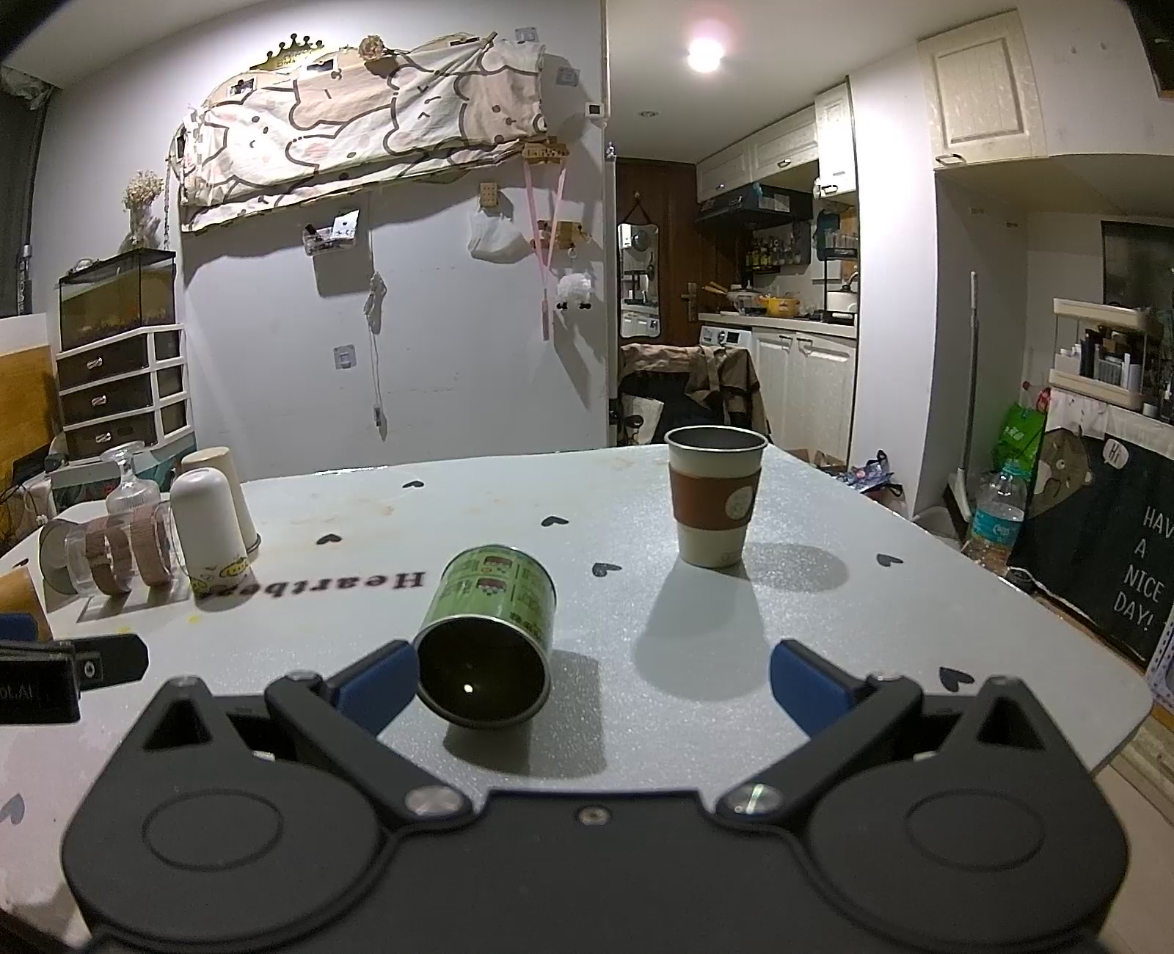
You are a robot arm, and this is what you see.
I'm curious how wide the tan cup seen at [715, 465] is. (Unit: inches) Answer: ~2.6 inches
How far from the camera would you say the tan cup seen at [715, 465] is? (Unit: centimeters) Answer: ~40.3 centimeters
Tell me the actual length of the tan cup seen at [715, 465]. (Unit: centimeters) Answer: ~12.2 centimeters
